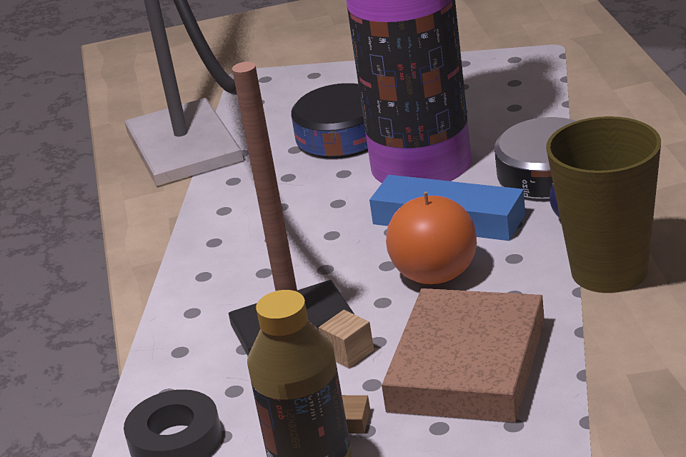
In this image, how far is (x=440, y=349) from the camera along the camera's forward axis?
3.317 feet

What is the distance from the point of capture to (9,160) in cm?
271.8

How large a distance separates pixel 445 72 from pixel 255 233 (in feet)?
0.672

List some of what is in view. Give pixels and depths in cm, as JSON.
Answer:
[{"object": "block", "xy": [477, 200], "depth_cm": 117.1}, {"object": "cube", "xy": [349, 337], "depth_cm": 103.7}]

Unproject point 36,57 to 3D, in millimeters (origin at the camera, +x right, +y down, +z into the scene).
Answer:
(-645, -360, 3098)

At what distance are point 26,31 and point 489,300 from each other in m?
2.366

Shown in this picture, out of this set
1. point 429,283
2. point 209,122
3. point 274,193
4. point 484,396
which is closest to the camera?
point 484,396

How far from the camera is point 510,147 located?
1212mm

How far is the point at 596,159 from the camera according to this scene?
3.586 ft

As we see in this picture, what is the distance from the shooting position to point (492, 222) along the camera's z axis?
1155 millimetres

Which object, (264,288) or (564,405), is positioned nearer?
(564,405)

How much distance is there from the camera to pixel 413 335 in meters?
1.029

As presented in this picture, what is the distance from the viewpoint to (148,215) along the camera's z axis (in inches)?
49.98

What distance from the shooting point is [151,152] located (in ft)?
4.375

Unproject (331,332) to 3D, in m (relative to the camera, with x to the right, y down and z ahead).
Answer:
(-0.008, 0.074, 1.043)

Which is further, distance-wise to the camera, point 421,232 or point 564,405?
point 421,232

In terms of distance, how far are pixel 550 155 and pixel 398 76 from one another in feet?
0.628

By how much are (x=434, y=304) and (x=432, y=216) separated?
71mm
